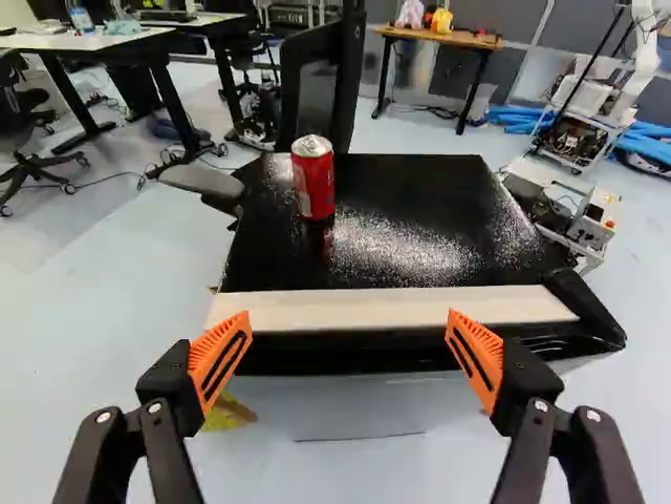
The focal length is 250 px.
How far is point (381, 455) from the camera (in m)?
0.844
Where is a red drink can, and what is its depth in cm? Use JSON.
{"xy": [314, 179], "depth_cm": 33.1}
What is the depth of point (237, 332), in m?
0.165
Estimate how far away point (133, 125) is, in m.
2.358
